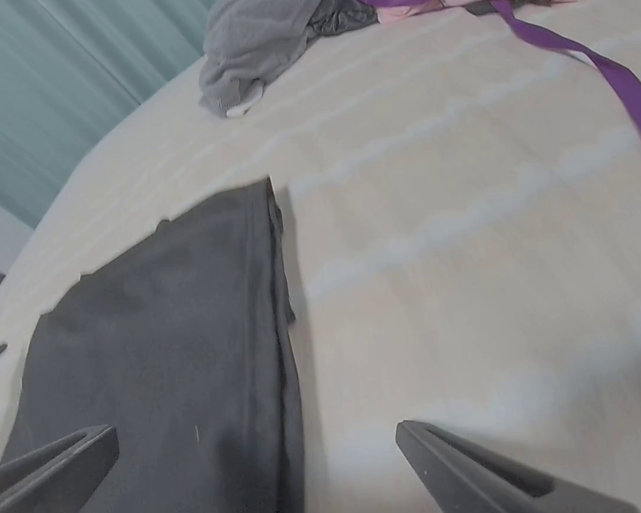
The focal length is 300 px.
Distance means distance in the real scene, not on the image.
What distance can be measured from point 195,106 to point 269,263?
0.479 meters

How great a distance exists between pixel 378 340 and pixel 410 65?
0.229 m

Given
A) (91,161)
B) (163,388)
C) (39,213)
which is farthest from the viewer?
(39,213)

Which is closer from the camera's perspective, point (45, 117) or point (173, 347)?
point (173, 347)

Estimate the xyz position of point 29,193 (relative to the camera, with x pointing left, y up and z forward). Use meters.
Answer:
(2.047, 0.510, 1.557)

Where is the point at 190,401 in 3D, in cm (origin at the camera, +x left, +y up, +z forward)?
(6.0, -6.9, 12.7)

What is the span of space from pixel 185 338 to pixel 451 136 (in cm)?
18.6

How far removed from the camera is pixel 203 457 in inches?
4.23

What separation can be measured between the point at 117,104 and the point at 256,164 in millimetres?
1651

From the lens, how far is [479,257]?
4.80 inches

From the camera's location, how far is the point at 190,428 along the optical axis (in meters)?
0.118

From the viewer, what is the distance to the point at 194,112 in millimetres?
461

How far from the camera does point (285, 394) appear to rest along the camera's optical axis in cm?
11.5

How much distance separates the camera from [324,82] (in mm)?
288

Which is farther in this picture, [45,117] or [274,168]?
[45,117]

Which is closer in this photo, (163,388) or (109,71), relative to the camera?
(163,388)

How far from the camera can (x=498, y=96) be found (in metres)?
0.171

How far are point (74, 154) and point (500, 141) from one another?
2.126 meters

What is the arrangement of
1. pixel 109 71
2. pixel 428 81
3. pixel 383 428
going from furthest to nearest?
pixel 109 71 > pixel 428 81 > pixel 383 428

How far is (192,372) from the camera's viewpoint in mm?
136

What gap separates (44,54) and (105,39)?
1.188 ft

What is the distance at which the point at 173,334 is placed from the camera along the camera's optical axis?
0.154 metres

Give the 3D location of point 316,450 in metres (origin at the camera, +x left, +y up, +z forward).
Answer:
(-0.001, -0.071, 0.101)
